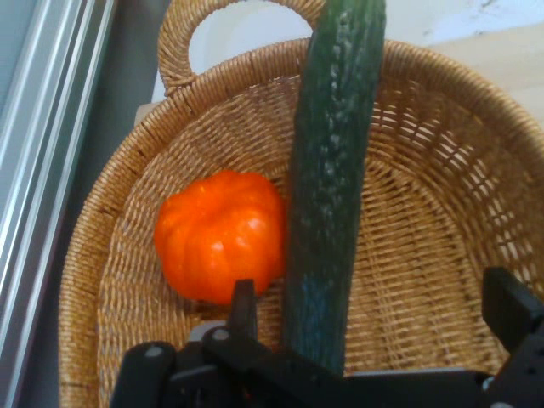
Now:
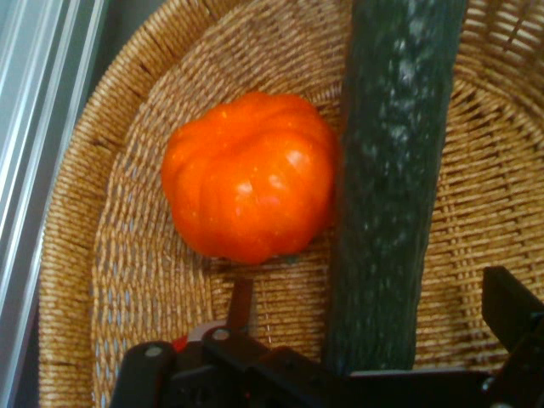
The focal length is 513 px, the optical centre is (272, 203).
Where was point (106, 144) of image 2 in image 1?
[110, 211]
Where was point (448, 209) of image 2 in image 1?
[372, 259]
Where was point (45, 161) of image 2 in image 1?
[42, 214]
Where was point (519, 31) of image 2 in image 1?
[420, 128]
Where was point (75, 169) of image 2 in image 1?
[86, 232]
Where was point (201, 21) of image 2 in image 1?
[184, 117]
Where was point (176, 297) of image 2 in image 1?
[162, 332]
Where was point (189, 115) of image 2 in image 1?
[174, 185]
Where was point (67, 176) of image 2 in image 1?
[80, 237]
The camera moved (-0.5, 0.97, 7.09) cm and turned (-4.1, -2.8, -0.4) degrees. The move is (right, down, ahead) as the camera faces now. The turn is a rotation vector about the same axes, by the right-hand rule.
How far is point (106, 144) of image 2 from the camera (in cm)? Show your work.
In image 1: (110, 211)
Lens distortion: small
With the camera's turn undone = (110, 211) rotated by (4.1, 2.8, 0.4) degrees = (137, 173)
Shift in x = 137 − 106 = 31 px
Pixels from centre = 137 − 272 = -135 px
Depth = (focal length × move right − pixels from centre × move ahead) / shift = (513 × (-0.5) − (-135) × 7.09) / 31 = (-256.5 − (-957.15)) / 31 = 700.65 / 31 = 22.6 cm
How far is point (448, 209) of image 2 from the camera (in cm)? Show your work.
In image 1: (372, 259)
Lens distortion: small
With the camera's turn undone = (372, 259) rotated by (4.1, 2.8, 0.4) degrees = (397, 223)
Shift in x = 397 − 448 = -51 px
Pixels from centre = 397 − 272 = 125 px
Depth = (focal length × move right − pixels from centre × move ahead) / shift = (513 × (-0.5) − 125 × 7.09) / (-51) = (-256.5 − 886.25) / (-51) = -1142.75 / (-51) = 22.4 cm
